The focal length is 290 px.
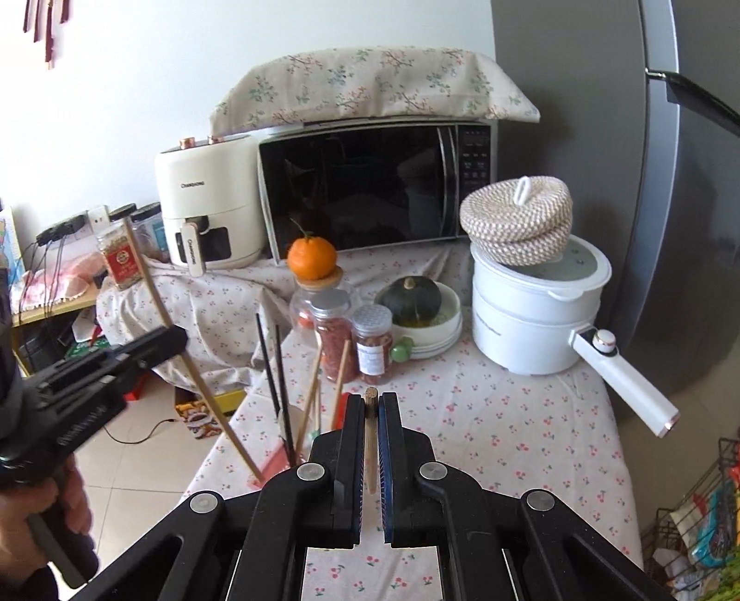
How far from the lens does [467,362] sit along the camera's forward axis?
57.0cm

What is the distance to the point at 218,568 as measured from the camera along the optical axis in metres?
0.052

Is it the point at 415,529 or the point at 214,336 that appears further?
the point at 214,336

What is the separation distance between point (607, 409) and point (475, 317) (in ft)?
0.924

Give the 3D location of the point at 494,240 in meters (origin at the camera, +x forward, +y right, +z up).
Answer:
(0.430, 0.163, 0.094)

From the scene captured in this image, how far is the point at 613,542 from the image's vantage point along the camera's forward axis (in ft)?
0.859

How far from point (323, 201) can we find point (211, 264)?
0.964 ft

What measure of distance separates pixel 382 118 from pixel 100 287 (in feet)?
2.674

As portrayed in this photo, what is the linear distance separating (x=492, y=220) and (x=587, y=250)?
0.217 meters

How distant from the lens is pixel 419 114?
1.791 feet

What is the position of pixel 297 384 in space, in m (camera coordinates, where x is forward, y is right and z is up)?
(0.556, -0.126, -0.123)

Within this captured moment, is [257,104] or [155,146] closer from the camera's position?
[257,104]

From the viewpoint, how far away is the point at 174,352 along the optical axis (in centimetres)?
19.3

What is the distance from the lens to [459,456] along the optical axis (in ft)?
1.385

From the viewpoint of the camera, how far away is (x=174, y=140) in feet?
2.474

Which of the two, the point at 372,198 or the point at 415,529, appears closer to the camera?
the point at 415,529

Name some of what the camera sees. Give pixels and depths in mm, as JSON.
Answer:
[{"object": "bench", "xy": [508, 444], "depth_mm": 427}]

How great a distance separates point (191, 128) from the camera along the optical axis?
750mm
